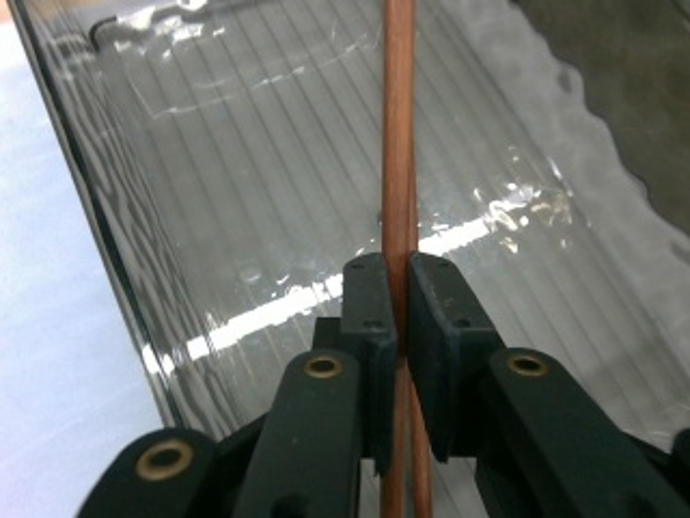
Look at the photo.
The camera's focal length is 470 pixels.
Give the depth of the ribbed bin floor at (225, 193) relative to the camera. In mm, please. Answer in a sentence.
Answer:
From the viewpoint of this photo, the ribbed bin floor at (225, 193) is 175 mm away.
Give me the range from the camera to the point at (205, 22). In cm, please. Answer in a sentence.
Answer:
In this image, the depth of the point at (205, 22) is roughly 19.9 cm.
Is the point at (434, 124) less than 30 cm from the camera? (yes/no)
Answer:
yes
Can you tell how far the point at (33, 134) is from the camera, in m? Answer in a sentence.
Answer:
The point at (33, 134) lies at roughly 0.181 m from the camera.
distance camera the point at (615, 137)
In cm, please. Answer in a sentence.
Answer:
In camera coordinates, the point at (615, 137) has a depth of 15.4 cm.
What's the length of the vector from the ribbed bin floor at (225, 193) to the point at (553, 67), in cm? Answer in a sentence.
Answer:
The 3D distance between the ribbed bin floor at (225, 193) and the point at (553, 67) comes to 12.8 cm.
